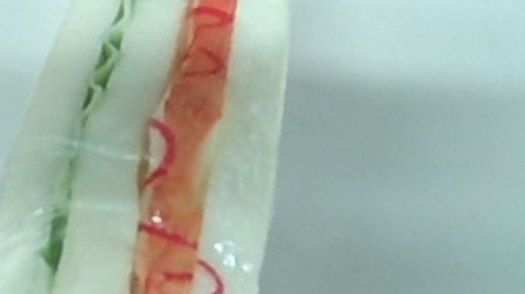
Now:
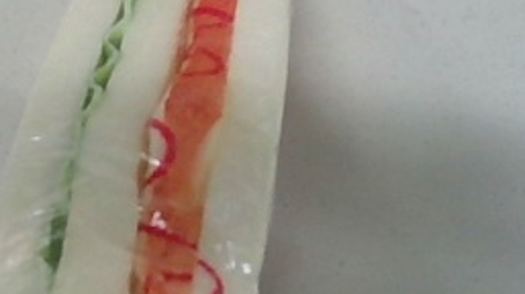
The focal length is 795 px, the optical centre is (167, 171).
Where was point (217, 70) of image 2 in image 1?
moved
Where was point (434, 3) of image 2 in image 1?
[512, 38]
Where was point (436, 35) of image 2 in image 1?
[515, 62]
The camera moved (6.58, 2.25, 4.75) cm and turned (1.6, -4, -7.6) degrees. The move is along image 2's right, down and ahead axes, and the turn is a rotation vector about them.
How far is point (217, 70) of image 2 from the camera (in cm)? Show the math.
Match in image 1: it moved, so can't triangulate
Estimated depth ≈ 15.0 cm
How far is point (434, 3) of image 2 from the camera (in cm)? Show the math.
Match in image 1: (512, 38)
Lens distortion: small
Without the rotation = (512, 38) rotated by (-1.6, 4, 7.6) degrees = (592, 108)
Parallax in x = 592 - 434 = 158 px
Pixels from centre = 592 - 167 = 425 px
Depth = (focal length × move right - pixels from centre × move ahead) / parallax = (795 × 6.58 - 425 × 4.75) / 158 = (5231.1 - 2018.75) / 158 = 3212.35 / 158 = 20.3 cm
